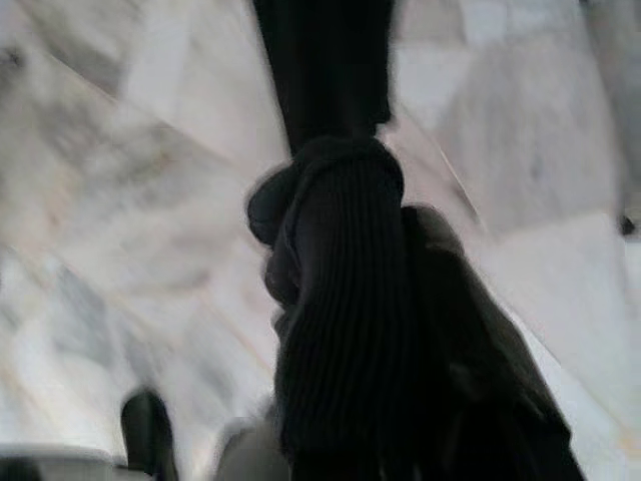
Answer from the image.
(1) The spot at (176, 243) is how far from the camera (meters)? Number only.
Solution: 0.689
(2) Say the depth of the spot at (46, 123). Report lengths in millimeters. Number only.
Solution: 789
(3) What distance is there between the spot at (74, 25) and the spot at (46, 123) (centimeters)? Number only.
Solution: 21.4
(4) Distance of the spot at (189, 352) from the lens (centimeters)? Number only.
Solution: 65.7
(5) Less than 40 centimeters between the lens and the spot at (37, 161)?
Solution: no
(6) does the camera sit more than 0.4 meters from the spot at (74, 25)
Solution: yes
